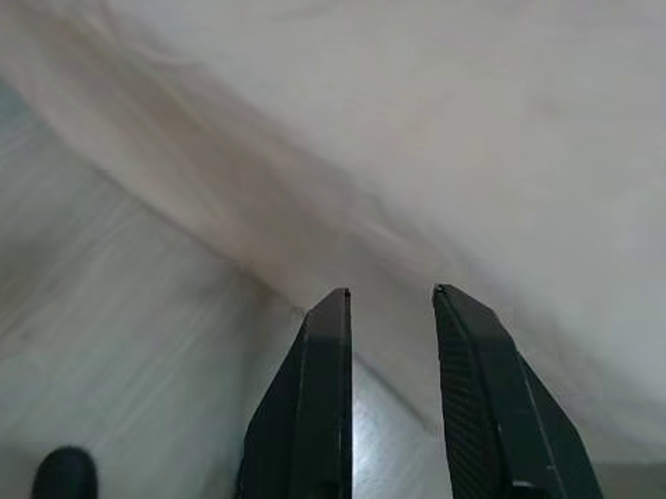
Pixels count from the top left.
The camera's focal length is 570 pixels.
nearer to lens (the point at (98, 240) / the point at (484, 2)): the point at (484, 2)
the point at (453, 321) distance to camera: 3.7 inches
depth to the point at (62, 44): 16.8 inches
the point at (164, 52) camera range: 14.1 inches
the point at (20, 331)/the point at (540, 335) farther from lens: the point at (20, 331)
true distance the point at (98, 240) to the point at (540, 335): 21.3 inches
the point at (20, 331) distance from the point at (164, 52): 17.5 inches
